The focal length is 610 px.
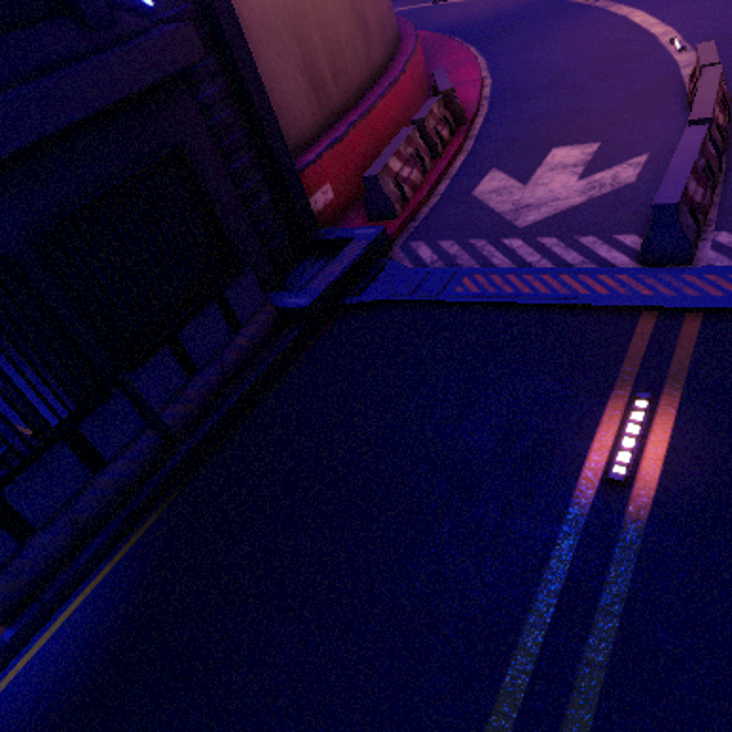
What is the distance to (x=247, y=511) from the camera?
6.63 metres

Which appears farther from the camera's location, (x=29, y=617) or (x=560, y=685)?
(x=29, y=617)

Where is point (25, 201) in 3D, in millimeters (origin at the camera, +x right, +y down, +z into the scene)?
(-3776, -1805, 7085)

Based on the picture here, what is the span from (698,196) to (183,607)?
26.7ft

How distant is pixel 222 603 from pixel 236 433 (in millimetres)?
2576

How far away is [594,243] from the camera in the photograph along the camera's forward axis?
8809mm

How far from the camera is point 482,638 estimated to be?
4.61 meters

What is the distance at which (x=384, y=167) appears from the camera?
11.3 metres

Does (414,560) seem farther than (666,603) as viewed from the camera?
Yes

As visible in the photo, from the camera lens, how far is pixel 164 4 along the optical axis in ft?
28.8

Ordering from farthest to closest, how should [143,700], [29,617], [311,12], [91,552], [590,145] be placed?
[311,12] → [590,145] → [91,552] → [29,617] → [143,700]

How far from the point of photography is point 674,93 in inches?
494

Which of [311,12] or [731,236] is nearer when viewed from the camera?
[731,236]

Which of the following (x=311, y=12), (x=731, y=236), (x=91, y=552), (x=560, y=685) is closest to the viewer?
(x=560, y=685)

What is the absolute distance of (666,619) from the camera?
4.26m

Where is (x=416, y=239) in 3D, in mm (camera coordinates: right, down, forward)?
(915, -2198, 10824)

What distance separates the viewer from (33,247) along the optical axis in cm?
718

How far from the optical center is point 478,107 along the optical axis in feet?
52.0

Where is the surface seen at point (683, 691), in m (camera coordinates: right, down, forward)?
(2.13, 2.18, 3.85)

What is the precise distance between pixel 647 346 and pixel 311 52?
9481 mm

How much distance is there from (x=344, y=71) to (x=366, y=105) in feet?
2.85

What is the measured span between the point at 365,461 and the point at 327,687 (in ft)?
8.10

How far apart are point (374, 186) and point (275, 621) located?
8.12m
